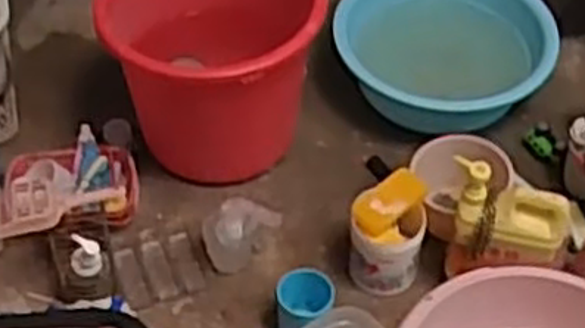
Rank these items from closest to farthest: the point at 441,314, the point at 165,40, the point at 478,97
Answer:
the point at 441,314
the point at 165,40
the point at 478,97

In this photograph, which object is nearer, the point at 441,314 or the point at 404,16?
the point at 441,314

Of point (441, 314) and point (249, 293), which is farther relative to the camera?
point (249, 293)

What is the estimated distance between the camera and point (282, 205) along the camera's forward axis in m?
1.691

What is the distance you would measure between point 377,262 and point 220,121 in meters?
0.331

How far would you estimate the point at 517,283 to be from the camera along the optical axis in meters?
1.392

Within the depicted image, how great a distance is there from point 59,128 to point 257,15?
0.436 metres

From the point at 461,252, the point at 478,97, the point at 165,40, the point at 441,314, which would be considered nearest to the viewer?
the point at 441,314

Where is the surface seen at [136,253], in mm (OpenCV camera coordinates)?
(-245, 141, 1599)

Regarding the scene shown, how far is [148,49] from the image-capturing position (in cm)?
167.7

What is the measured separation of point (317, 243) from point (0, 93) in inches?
25.20

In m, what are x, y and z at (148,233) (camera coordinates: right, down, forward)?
(-0.230, 0.110, 1.625)

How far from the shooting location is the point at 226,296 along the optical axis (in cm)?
156.2

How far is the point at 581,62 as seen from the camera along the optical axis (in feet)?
6.539

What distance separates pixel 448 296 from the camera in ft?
4.510

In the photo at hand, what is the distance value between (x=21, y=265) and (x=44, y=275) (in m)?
0.048

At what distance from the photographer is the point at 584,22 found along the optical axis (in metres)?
2.051

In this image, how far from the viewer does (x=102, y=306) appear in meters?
1.117

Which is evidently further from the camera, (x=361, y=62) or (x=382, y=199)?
(x=361, y=62)

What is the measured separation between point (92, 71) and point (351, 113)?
515 mm

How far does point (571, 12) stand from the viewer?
2.047m

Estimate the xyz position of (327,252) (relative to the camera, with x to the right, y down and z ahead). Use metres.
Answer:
(0.056, 0.139, 1.617)

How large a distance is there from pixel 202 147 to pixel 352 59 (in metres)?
0.356
